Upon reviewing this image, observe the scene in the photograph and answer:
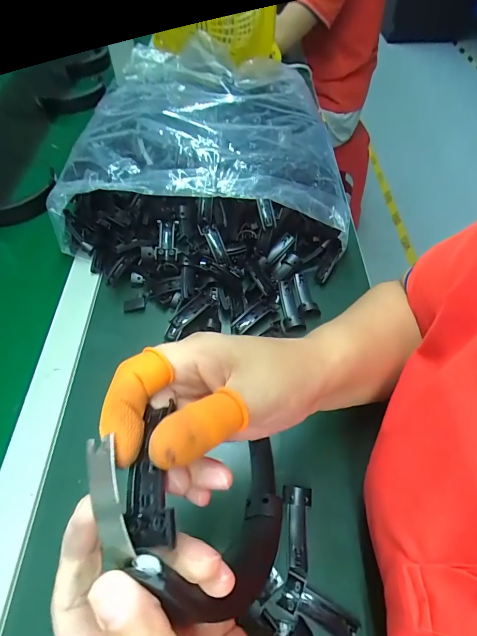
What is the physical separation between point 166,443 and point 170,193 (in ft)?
1.104

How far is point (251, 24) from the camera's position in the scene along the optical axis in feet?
2.145

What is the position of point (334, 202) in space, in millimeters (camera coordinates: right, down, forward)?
(123, -148, 462)

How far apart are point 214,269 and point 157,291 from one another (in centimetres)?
7.7

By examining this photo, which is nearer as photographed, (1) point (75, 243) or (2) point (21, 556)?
(2) point (21, 556)

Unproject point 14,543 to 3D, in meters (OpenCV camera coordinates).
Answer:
(-0.185, 0.186, 0.298)

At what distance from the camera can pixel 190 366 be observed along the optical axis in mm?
183

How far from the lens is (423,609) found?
7.36 inches

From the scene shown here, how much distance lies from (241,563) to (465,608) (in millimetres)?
110

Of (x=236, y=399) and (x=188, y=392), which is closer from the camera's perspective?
(x=236, y=399)

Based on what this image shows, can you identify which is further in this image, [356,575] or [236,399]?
[356,575]

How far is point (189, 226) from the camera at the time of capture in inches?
17.29

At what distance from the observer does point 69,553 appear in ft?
0.502

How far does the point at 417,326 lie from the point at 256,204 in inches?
9.26

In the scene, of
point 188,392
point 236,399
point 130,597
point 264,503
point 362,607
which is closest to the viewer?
point 130,597

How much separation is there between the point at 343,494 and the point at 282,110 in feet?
1.603

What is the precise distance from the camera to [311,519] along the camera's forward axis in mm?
314

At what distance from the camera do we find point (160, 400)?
186 mm

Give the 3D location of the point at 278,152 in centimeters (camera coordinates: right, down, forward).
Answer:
(5.0, -20.8, 45.2)

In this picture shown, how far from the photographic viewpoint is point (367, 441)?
0.339 m

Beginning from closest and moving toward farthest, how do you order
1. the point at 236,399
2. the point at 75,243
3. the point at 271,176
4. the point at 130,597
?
the point at 130,597
the point at 236,399
the point at 271,176
the point at 75,243

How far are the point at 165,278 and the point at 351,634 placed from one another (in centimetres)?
37.4

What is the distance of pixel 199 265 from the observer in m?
0.434
